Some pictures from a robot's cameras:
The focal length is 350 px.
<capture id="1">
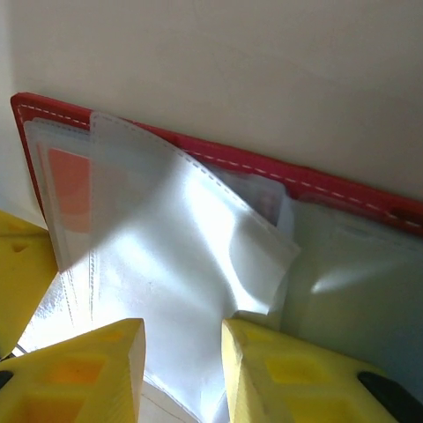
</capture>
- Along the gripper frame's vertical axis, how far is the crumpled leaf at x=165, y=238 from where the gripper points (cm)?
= 2.5 up
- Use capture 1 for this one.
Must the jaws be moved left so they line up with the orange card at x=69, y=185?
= Yep
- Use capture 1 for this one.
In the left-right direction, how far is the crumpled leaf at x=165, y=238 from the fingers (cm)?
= 0.5 left
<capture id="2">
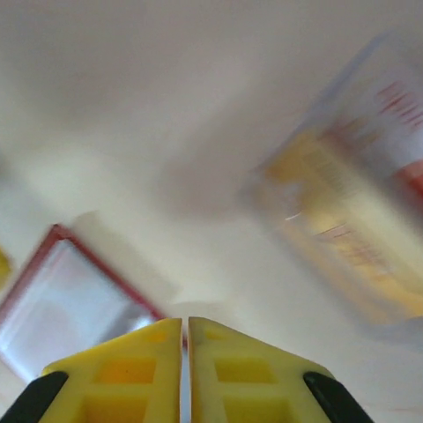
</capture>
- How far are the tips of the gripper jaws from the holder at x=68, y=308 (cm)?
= 14.5
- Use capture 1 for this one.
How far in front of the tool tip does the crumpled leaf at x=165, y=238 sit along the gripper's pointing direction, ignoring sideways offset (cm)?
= 0.9
